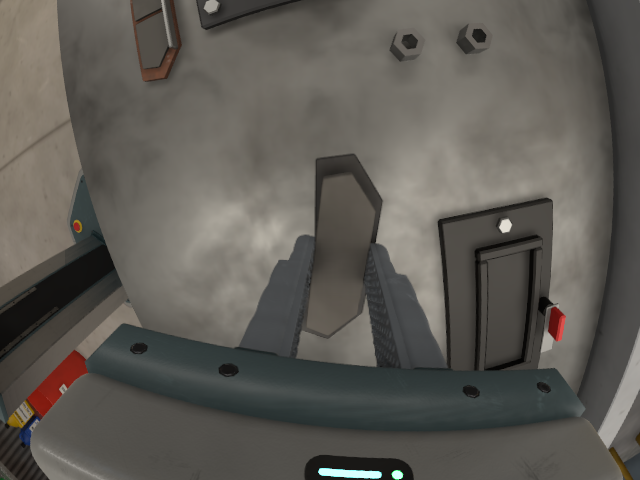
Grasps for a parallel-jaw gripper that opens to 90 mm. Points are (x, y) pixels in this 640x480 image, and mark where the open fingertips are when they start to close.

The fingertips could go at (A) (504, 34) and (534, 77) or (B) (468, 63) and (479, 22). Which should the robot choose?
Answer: B

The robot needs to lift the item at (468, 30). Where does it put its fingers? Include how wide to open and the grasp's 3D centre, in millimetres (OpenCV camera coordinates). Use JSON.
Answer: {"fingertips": [[454, 18], [486, 63]], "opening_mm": 47, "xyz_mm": [126, -167, 216]}

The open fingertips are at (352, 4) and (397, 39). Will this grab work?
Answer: No

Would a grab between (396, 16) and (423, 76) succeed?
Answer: Yes

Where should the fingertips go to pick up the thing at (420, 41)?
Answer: [[381, 30], [427, 65]]

